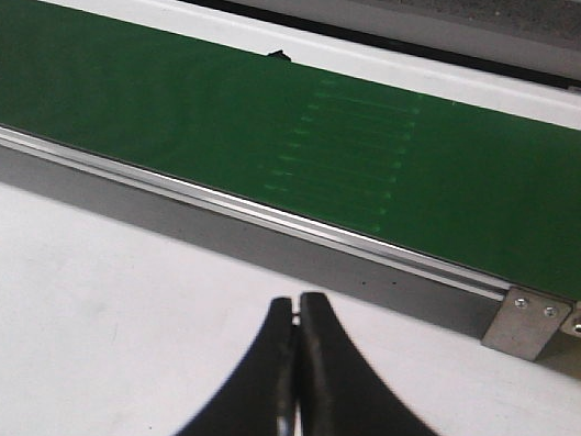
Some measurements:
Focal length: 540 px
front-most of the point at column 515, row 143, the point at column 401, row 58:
point at column 515, row 143
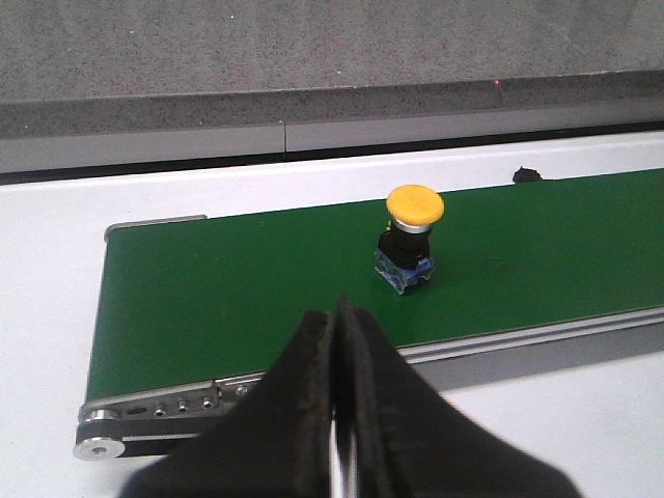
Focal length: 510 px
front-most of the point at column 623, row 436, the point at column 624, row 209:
point at column 623, row 436
